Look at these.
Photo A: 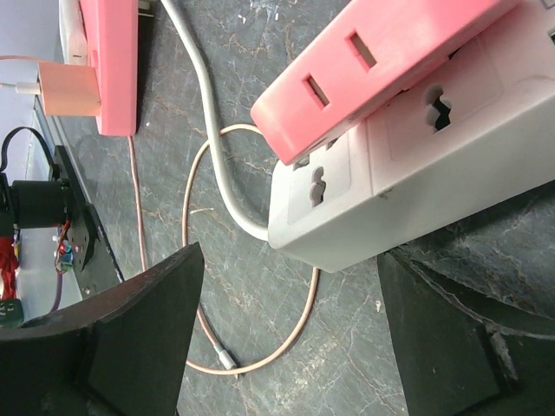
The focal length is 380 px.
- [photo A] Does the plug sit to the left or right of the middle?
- left
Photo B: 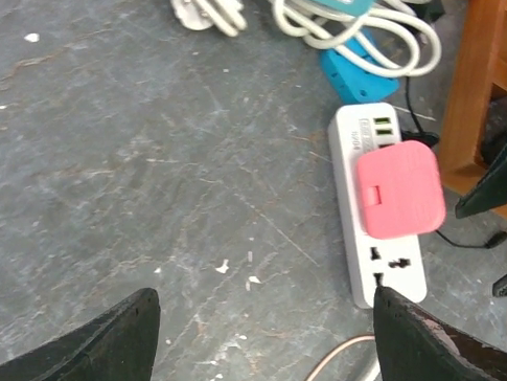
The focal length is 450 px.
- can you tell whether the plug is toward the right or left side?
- right
